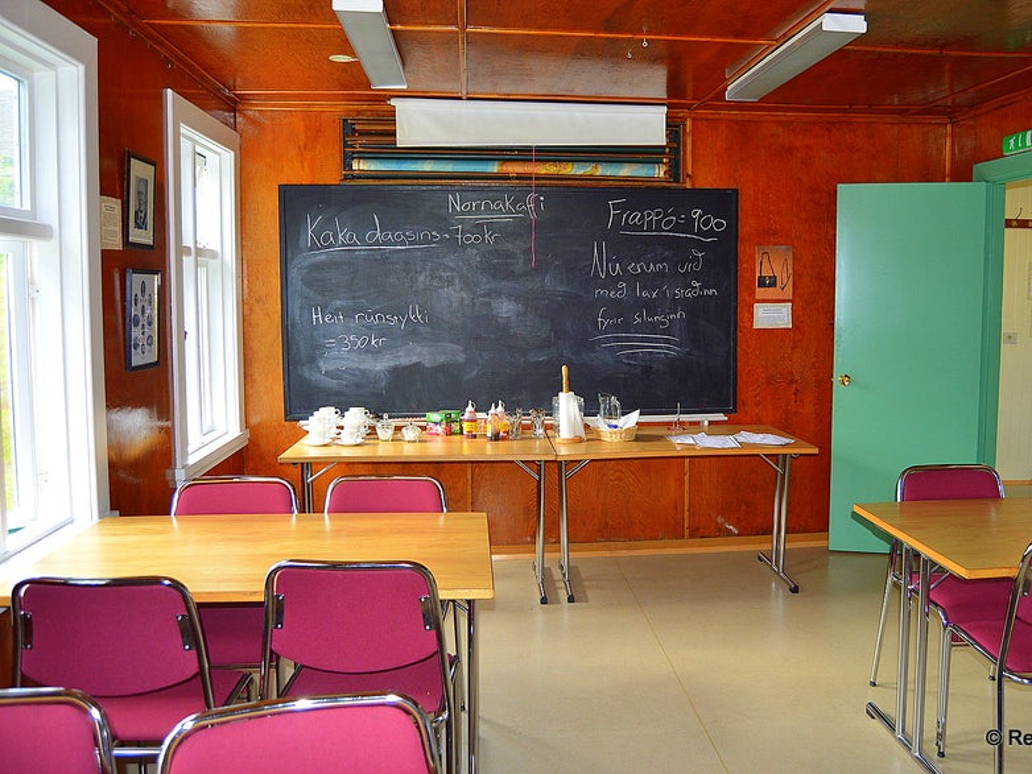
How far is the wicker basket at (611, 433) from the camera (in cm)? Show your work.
Edges: (590, 427), (637, 427)
Actual size ≈ 24.5 cm
Apparent size = 637 − 590 = 47 px
Focal length ≈ 940 px
Distance = focal length × actual size / apparent size = 940 × 24.5 / 47 = 490.0 cm
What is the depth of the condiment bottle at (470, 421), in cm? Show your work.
Edges: (470, 400), (470, 438)
Actual size ≈ 20.6 cm
Apparent size = 438 − 400 = 38 px
Distance = focal length × actual size / apparent size = 940 × 20.6 / 38 = 509.6 cm
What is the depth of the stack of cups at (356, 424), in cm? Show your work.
Edges: (354, 407), (354, 445)
Actual size ≈ 20.2 cm
Apparent size = 445 − 407 = 38 px
Distance = focal length × actual size / apparent size = 940 × 20.2 / 38 = 499.7 cm
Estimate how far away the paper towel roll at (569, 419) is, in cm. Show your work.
Edges: (568, 391), (572, 441)
Actual size ≈ 26.4 cm
Apparent size = √((572 − 568)² + (441 − 391)²) = 50 px
Distance = focal length × actual size / apparent size = 940 × 26.4 / 50 = 496.3 cm
